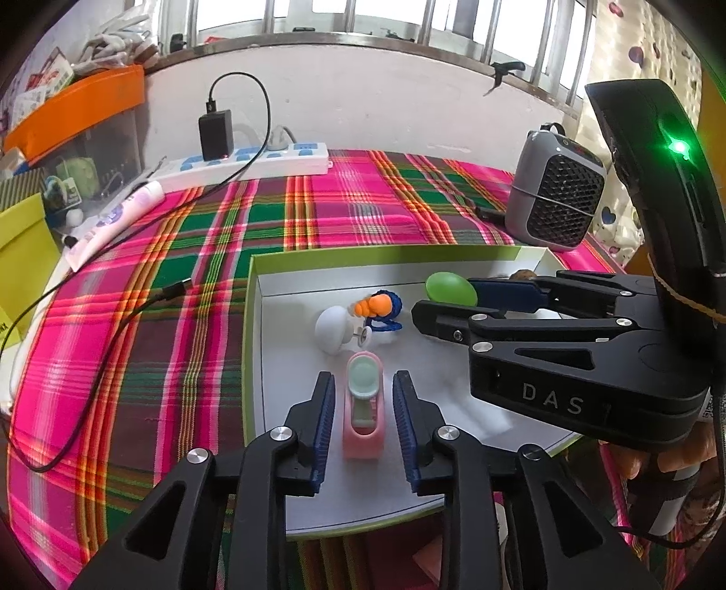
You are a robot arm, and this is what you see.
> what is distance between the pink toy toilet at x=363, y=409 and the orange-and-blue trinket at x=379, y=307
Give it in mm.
The pink toy toilet at x=363, y=409 and the orange-and-blue trinket at x=379, y=307 are 64 mm apart.
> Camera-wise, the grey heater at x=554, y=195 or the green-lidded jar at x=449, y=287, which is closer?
Looking at the grey heater at x=554, y=195 and the green-lidded jar at x=449, y=287, what sits nearer the lens is the green-lidded jar.
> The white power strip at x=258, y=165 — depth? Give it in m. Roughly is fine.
From the viewpoint of this photo, the white power strip at x=258, y=165 is 0.30 m away.
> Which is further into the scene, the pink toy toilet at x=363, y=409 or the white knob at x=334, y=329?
Depth comparison of the pink toy toilet at x=363, y=409 and the white knob at x=334, y=329: the farther is the white knob.
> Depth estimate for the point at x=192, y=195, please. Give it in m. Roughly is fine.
The range from the camera to the point at x=192, y=195 is 0.28 m.
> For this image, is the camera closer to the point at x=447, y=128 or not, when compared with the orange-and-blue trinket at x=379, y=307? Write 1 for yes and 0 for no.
0
